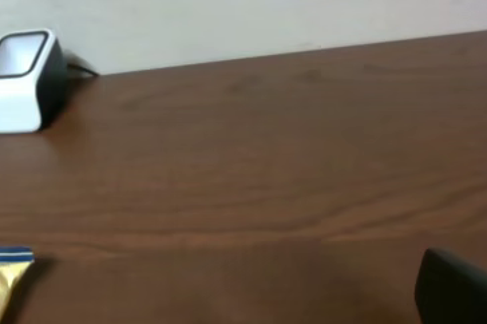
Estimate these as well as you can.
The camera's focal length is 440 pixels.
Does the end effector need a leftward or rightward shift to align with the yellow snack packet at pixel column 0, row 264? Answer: left
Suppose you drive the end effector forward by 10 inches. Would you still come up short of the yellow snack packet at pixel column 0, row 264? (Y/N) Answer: N
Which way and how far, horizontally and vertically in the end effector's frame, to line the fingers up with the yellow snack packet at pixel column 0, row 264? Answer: 5.2 inches to the left, 5.3 inches down
